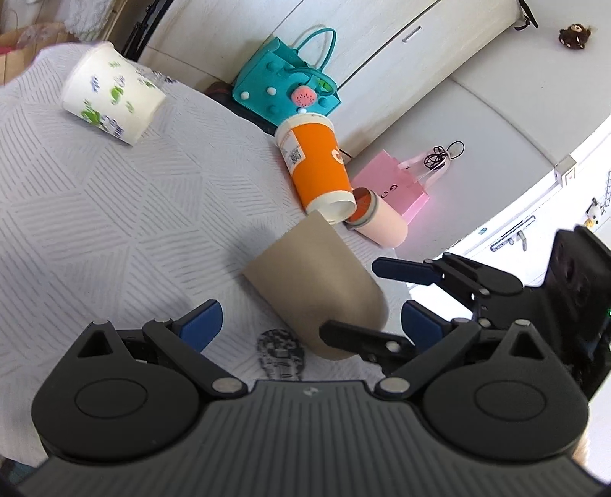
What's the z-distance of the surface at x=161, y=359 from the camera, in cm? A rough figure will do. 8
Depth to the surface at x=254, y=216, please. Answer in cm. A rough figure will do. 27
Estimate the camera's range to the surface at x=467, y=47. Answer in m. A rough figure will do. 0.90
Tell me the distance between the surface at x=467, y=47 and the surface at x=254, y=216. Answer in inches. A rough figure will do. 50
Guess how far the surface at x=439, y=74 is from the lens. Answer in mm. 1017
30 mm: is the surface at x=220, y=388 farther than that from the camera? yes
